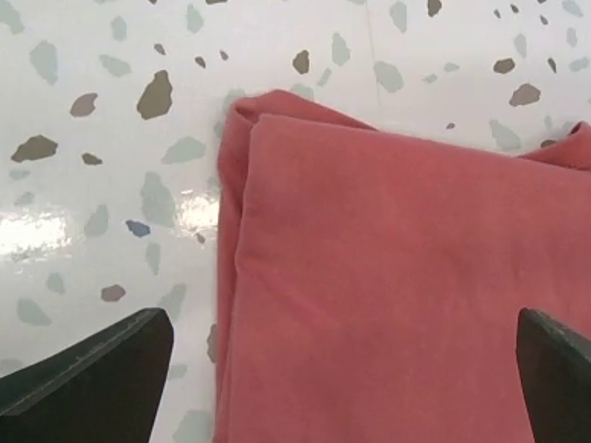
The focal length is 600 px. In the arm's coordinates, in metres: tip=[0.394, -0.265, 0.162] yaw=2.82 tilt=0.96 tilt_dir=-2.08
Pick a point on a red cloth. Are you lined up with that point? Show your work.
Red cloth: pixel (383, 258)
Where the gripper would land if it went straight down: (276, 301)
Offset right in the picture ≈ 0.049 m
Offset up in the picture ≈ 0.021 m
Picture right, in the arm's axes = (cos(yaw), sin(yaw)) = (cos(2.82), sin(2.82)) = (-0.949, 0.316)
Picture up, in the arm's axes = (-sin(yaw), cos(yaw)) = (-0.316, -0.949)
Move = offset right × picture right + offset up × picture up = 0.049 × (-0.949, 0.316) + 0.021 × (-0.316, -0.949) = (-0.053, -0.004) m
Goal = tip + move = (0.394, -0.265) + (-0.053, -0.004) = (0.341, -0.269) m
Length of the move = √((-0.053)² + (-0.004)²) = 0.053 m
Lined up (within 0.02 m)? 0.053 ≥ 0.02, so no
